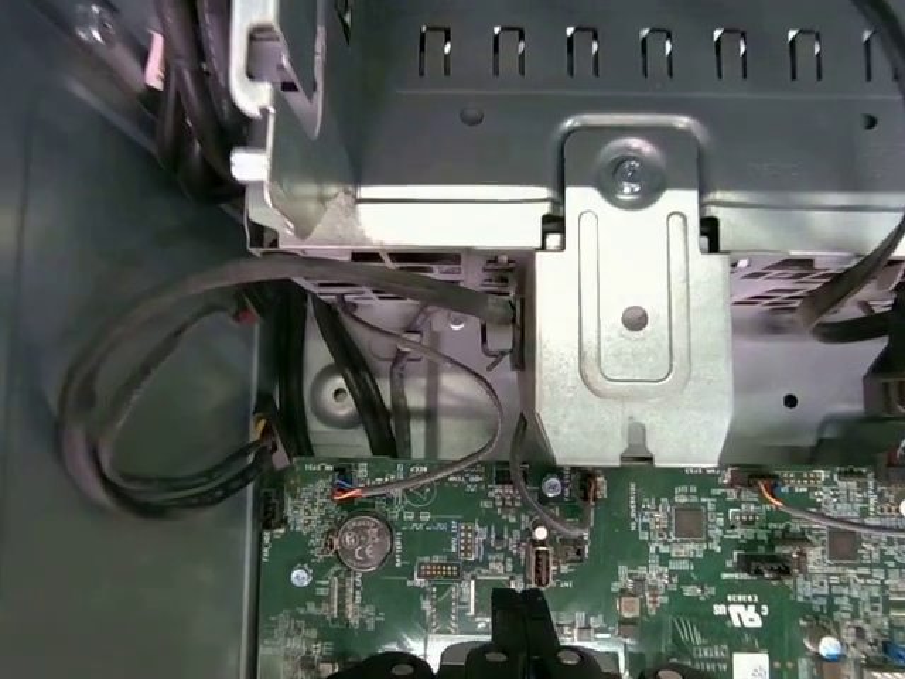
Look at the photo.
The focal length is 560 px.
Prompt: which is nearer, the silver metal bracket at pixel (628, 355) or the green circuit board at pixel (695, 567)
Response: The silver metal bracket

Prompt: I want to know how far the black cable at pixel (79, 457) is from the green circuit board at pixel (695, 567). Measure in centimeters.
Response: Approx. 20.7 centimetres

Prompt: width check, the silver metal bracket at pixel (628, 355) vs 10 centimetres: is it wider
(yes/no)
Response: No

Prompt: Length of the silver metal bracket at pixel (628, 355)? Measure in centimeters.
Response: Approx. 8.1 centimetres

